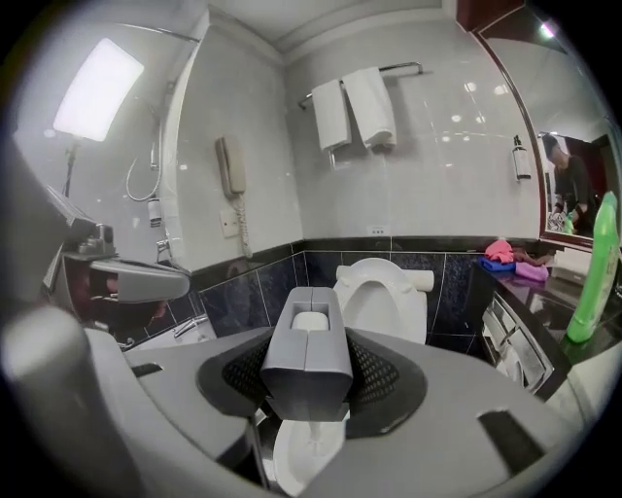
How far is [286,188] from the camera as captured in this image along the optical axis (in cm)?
69.9

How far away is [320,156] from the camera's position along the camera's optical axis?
0.65 metres

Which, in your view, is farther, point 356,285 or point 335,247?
point 335,247

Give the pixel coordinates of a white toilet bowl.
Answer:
(309, 433)

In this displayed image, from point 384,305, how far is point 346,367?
1.505 ft

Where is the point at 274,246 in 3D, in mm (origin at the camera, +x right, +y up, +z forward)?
(-165, 22, 646)

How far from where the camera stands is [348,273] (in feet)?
1.59

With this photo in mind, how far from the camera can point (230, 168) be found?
0.40 m

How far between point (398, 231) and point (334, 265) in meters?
0.35

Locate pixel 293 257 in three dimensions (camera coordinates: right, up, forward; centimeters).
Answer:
(-9.5, -3.0, 75.6)

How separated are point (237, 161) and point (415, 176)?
0.65 metres

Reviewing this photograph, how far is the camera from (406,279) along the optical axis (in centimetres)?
38.4

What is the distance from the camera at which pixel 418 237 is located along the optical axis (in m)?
0.51

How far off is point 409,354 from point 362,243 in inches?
24.75

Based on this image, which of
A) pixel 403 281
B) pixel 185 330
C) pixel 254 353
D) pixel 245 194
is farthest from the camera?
pixel 185 330

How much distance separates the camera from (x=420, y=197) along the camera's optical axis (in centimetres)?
47.7

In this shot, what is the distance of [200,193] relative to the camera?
1.225 feet
